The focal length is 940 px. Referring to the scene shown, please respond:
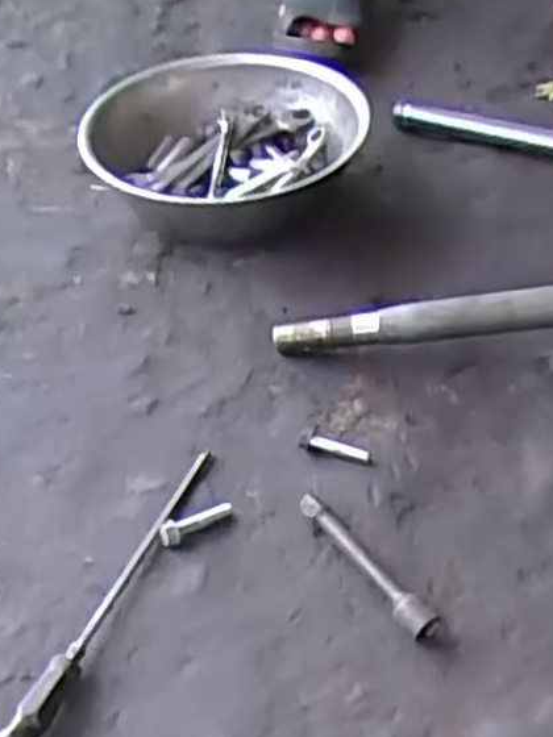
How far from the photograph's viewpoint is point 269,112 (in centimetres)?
95.1

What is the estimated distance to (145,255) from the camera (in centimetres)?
87.0

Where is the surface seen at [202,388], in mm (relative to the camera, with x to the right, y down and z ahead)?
(-60, 17, 761)

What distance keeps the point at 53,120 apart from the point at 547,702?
77.2 centimetres

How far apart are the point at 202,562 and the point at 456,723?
0.644 ft

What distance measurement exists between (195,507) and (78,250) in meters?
0.310

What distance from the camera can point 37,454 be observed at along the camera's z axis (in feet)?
2.317

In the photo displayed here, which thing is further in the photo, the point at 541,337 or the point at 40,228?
the point at 40,228

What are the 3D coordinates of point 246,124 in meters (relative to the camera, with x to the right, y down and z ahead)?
(-0.029, -0.239, 0.943)

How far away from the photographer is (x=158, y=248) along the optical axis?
0.875 meters

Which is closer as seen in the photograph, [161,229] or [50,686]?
[50,686]

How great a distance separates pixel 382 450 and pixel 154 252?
30.6 cm

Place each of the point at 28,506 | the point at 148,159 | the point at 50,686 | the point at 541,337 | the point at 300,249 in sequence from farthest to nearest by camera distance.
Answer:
1. the point at 148,159
2. the point at 300,249
3. the point at 541,337
4. the point at 28,506
5. the point at 50,686

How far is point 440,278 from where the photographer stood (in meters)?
0.904

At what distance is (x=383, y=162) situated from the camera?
3.253ft

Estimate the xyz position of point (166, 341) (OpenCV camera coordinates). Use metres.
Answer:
(-0.093, -0.022, 0.794)

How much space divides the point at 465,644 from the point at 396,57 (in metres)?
0.749

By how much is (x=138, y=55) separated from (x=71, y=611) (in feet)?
2.482

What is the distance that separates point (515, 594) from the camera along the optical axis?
24.64 inches

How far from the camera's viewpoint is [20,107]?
104.7 centimetres

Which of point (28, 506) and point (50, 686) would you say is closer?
point (50, 686)

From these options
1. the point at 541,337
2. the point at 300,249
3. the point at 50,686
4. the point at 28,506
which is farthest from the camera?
the point at 300,249

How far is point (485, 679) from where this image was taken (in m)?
0.580
